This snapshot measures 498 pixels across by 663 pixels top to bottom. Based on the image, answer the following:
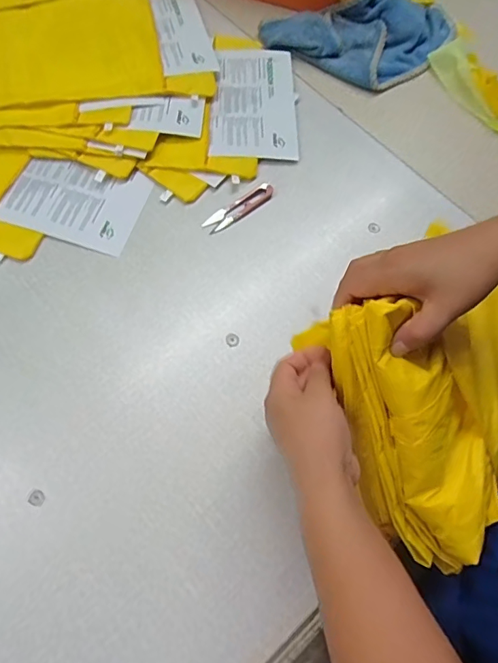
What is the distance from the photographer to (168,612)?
391 millimetres

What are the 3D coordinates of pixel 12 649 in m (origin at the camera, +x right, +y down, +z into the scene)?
(-0.198, 0.266, 0.367)

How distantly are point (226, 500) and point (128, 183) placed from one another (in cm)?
39.6

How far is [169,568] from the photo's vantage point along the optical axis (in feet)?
1.32

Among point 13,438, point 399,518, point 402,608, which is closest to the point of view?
point 402,608

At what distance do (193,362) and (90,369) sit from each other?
0.355 feet

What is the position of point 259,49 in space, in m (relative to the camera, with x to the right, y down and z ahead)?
(0.015, -0.424, 0.680)

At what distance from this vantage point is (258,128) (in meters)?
0.61

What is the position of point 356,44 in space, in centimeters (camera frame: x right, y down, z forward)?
(16.5, -44.6, 71.0)

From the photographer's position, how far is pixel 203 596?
1.306 feet

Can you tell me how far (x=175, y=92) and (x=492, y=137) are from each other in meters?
0.47

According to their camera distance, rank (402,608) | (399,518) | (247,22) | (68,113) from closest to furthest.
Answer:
(402,608), (399,518), (68,113), (247,22)

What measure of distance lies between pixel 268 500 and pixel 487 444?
0.20 m

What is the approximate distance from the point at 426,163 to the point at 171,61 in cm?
38.8

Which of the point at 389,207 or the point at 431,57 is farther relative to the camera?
the point at 431,57

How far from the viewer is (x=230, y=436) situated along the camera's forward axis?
0.46 metres

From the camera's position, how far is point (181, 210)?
1.849 feet

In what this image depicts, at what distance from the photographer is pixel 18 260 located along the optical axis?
507mm

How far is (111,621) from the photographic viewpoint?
0.39m

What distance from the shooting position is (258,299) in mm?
524

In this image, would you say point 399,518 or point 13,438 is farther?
point 13,438

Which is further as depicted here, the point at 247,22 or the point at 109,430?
the point at 247,22

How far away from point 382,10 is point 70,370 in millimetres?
712
